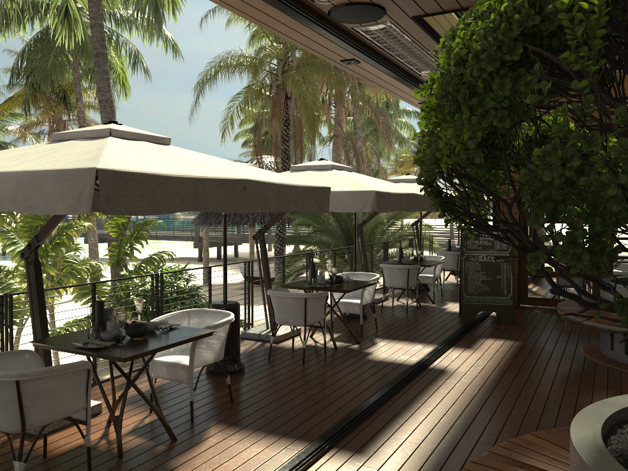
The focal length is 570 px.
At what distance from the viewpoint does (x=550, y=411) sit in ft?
15.6

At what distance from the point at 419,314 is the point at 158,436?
18.5 ft

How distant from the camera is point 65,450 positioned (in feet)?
13.0

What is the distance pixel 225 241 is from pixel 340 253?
11.7 m

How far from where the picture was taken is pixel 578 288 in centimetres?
216

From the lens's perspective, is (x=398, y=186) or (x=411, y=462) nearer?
(x=411, y=462)

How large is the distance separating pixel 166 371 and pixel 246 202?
5.98 feet

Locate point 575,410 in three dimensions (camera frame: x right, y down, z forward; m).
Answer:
(2.21, 1.47, 4.80)

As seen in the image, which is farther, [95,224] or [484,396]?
[95,224]

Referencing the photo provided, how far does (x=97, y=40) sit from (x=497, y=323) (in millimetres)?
10714

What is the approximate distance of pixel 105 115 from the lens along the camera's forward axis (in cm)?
1312

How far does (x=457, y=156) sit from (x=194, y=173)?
6.41 feet

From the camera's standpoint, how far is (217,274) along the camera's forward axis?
32608mm

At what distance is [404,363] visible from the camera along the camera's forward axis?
6233mm

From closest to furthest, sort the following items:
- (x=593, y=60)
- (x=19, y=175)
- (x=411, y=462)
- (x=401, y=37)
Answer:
(x=593, y=60) < (x=19, y=175) < (x=411, y=462) < (x=401, y=37)

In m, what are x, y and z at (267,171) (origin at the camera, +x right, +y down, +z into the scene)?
(-0.36, -0.49, 4.39)

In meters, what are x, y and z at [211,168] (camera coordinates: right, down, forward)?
(-0.65, -0.43, 3.61)

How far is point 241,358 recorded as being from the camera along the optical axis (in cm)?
643

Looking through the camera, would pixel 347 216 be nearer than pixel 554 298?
No

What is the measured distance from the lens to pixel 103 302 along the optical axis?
420 centimetres

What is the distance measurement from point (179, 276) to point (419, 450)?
418 inches

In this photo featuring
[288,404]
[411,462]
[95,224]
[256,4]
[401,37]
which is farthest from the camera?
[95,224]

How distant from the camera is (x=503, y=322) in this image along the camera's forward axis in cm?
831
